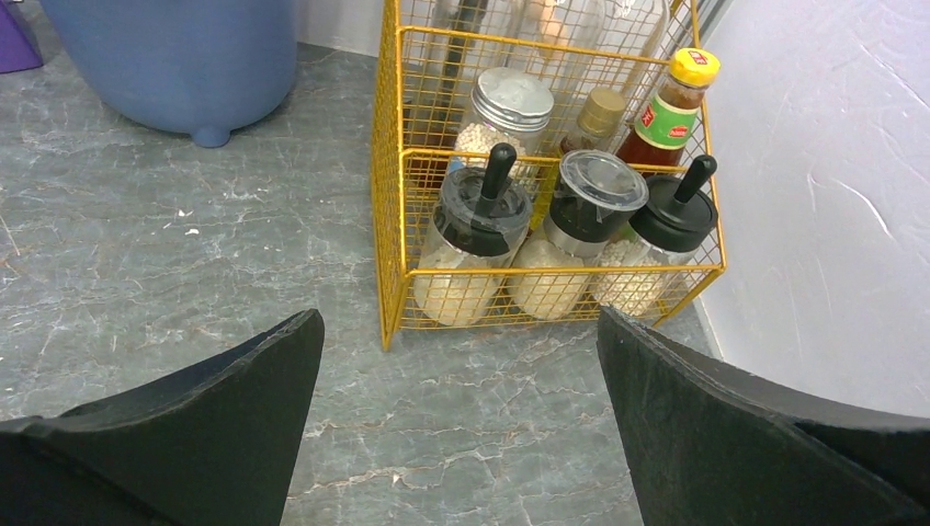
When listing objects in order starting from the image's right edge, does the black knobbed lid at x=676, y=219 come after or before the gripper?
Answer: before
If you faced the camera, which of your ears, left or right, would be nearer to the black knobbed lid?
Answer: left
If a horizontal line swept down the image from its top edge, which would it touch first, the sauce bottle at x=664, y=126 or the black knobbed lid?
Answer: the sauce bottle
